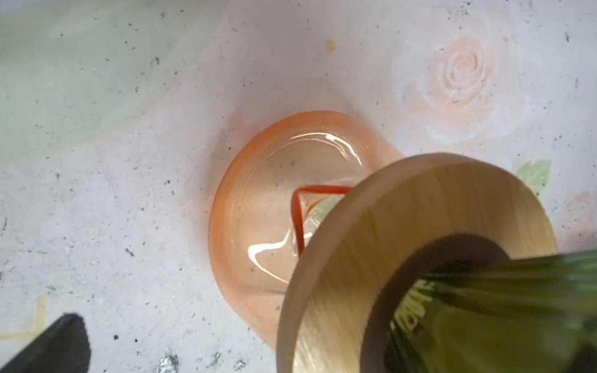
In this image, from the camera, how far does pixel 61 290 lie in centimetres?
18.5

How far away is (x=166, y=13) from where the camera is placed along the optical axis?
0.167m

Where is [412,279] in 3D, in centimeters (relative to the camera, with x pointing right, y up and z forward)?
(3.1, -2.3, 12.0)

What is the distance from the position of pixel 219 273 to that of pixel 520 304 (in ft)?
0.492

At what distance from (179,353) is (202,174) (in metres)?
0.084

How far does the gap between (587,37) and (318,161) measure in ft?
0.687

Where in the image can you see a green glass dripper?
[507, 323]

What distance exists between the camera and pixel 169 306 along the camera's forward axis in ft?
0.675

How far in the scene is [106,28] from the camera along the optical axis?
16.1cm

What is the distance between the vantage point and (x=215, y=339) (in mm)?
220

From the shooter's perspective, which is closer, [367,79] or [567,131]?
[367,79]

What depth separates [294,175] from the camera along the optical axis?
208 millimetres

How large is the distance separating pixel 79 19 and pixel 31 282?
105 millimetres

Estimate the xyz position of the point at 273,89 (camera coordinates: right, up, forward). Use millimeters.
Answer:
(-12, 45, 195)

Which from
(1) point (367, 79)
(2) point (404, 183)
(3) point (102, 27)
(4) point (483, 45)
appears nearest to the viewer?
(2) point (404, 183)

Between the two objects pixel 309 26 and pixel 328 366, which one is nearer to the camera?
pixel 328 366

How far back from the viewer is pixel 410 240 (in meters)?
0.117

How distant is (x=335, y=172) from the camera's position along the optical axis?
21.7cm
